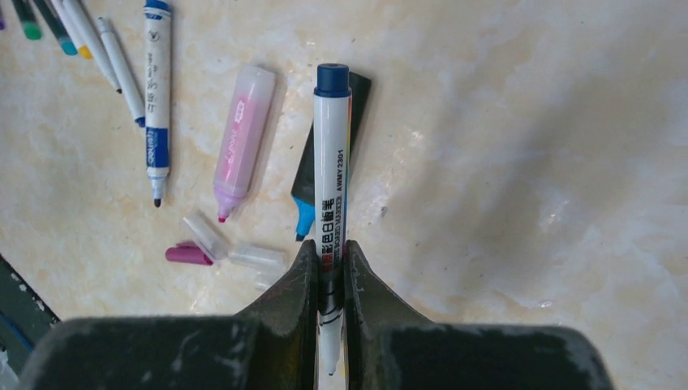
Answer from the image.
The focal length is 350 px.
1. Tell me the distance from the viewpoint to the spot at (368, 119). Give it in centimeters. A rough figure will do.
19 cm
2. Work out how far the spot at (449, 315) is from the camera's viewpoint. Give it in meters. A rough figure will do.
0.19 m
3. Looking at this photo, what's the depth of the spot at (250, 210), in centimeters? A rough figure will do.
23 cm
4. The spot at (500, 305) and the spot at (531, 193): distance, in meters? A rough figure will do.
0.06 m
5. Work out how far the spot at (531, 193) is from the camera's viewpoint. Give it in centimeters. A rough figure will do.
17 cm
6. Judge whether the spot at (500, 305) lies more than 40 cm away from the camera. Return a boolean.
False
